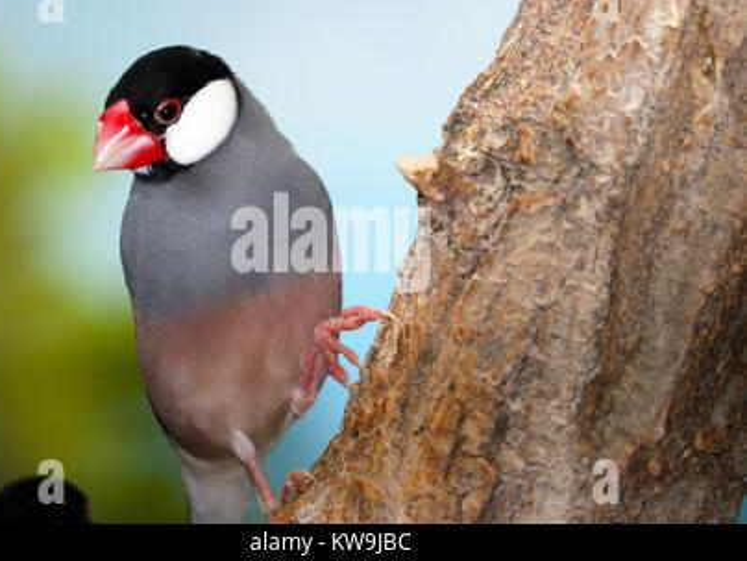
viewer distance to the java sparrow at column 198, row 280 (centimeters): 27
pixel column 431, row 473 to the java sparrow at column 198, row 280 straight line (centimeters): 7
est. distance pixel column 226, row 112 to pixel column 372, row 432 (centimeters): 8
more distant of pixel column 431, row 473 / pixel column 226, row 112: pixel column 226, row 112
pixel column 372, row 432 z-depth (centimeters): 25
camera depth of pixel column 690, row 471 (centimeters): 25
